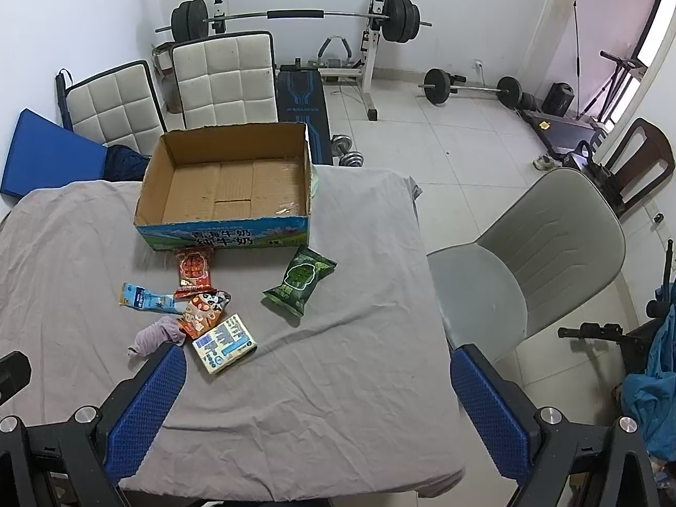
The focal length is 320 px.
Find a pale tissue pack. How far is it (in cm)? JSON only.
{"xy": [225, 342], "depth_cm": 48.2}
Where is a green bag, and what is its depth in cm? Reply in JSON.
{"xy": [300, 281], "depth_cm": 55.1}
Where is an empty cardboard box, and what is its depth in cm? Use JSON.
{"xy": [229, 185], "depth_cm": 68.7}
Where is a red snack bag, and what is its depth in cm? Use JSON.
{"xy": [195, 269], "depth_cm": 56.3}
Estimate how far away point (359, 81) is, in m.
2.105
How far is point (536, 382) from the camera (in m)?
1.137
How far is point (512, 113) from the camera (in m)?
2.244
